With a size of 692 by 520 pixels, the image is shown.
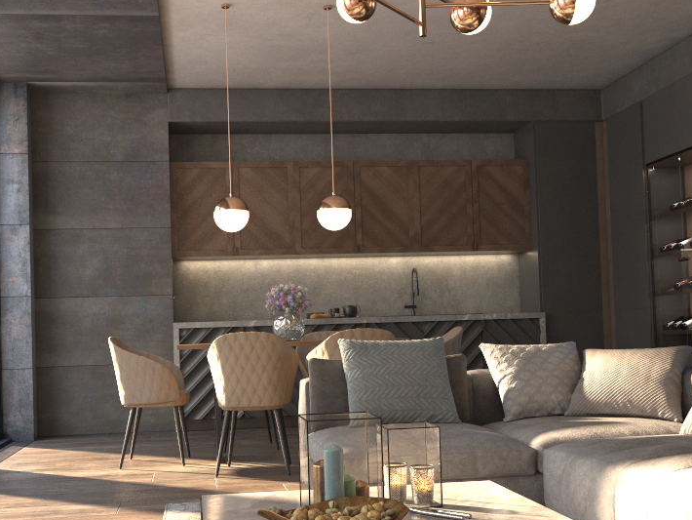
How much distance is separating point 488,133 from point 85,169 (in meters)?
3.93

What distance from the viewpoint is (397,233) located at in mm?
8116

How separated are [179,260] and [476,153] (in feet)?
10.2

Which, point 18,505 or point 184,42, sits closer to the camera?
point 18,505

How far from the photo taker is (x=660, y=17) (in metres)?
6.58

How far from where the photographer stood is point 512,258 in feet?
28.4

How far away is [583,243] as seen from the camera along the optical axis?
325 inches

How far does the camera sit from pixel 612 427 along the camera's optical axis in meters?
3.71

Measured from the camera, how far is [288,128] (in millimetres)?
8155

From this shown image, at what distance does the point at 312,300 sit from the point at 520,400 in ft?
14.1

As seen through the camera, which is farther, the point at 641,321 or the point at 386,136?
the point at 386,136

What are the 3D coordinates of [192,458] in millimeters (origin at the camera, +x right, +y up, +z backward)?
(-1038, -1339, -5711)

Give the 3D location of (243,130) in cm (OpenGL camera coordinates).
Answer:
(-97, 122, -815)

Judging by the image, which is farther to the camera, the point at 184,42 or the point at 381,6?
the point at 184,42

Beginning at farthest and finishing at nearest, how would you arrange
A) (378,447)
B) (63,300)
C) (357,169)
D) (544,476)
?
(357,169), (63,300), (544,476), (378,447)

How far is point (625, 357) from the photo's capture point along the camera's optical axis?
419 centimetres

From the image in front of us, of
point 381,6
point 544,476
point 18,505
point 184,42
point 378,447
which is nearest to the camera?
point 378,447

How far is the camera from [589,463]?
10.1 feet

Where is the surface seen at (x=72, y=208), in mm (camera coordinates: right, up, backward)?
(-2406, 455, -7476)

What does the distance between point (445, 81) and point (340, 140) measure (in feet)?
3.84

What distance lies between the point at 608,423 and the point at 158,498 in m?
2.20

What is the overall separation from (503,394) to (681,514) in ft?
5.76

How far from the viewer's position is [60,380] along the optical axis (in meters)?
7.32
